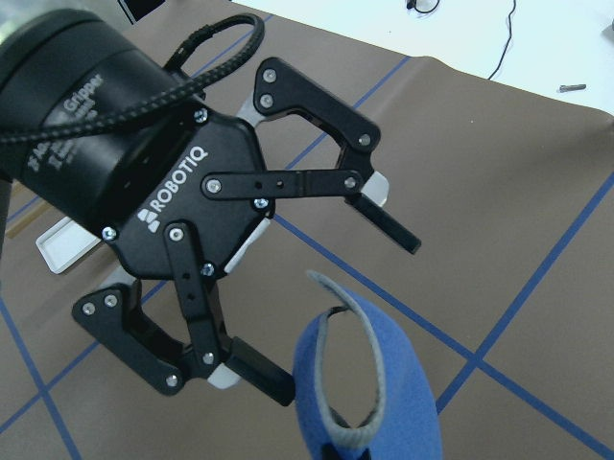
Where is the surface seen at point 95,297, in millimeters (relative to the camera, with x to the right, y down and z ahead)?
(-100, 32, 208)

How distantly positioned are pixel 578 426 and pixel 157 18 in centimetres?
128.4

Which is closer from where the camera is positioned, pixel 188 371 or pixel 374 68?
pixel 188 371

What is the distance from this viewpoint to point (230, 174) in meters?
0.193

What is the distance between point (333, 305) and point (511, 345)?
20.9 centimetres

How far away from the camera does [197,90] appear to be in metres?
0.181

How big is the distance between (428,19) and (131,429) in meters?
1.022

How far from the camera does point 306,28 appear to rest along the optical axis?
3.183ft

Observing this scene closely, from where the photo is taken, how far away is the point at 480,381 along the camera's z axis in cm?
46.7

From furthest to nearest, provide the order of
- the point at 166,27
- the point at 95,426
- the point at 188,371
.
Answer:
1. the point at 166,27
2. the point at 95,426
3. the point at 188,371

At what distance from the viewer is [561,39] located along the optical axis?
2.896 feet

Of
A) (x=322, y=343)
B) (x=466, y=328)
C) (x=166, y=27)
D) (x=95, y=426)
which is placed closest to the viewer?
(x=322, y=343)

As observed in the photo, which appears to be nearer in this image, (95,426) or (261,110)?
(261,110)

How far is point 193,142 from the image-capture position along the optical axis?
0.195 metres

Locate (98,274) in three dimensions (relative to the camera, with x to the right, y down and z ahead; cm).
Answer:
(-33.5, 7.4, 70.9)

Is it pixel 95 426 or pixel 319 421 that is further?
pixel 95 426

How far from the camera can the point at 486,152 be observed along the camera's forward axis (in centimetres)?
63.9

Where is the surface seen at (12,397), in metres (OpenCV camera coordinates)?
(-0.412, 0.236, 0.616)

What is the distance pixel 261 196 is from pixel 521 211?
47.6 cm

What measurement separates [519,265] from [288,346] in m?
0.295

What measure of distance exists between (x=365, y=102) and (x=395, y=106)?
58 mm

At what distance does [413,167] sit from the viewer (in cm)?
66.1

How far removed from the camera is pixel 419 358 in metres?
0.498
